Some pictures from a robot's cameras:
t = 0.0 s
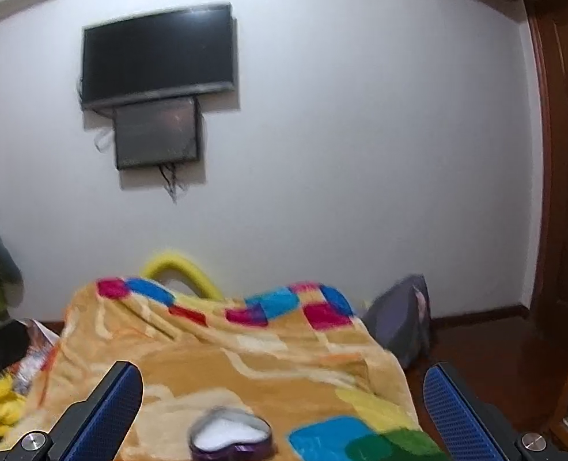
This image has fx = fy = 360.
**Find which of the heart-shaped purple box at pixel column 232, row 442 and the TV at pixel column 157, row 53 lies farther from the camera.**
the TV

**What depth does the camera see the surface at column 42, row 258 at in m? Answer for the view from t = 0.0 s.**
approximately 1.55 metres

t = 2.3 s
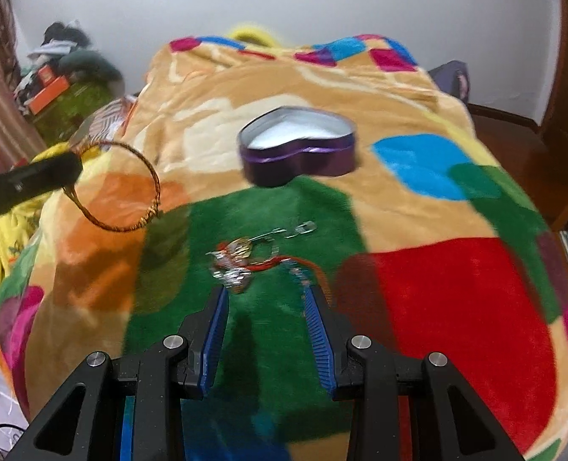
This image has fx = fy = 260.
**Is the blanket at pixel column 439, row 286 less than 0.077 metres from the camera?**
no

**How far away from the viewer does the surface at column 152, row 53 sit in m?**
approximately 1.18 metres

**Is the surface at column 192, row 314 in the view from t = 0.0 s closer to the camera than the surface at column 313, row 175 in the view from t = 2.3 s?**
no

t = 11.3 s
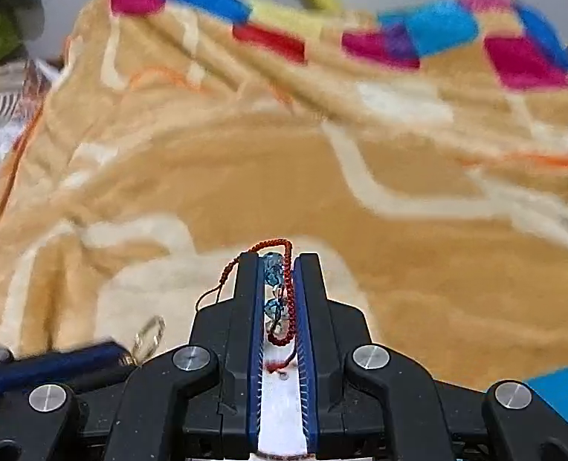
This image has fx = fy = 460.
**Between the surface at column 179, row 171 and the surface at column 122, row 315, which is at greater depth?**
the surface at column 179, row 171

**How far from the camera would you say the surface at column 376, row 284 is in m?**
approximately 0.28 metres

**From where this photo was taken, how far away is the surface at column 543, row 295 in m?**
approximately 0.25 metres

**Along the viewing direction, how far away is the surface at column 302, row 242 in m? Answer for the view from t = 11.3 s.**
approximately 0.30 metres

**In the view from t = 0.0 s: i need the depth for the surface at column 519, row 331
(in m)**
approximately 1.71 metres

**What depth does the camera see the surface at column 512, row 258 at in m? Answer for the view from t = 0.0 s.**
approximately 1.83 metres

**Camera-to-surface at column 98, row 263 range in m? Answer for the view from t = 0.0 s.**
approximately 1.59 metres

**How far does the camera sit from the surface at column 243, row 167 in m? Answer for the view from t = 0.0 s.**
approximately 1.59 metres

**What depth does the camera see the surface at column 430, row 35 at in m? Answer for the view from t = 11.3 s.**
approximately 0.60 metres

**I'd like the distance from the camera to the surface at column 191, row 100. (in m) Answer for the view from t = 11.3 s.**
approximately 0.49 metres

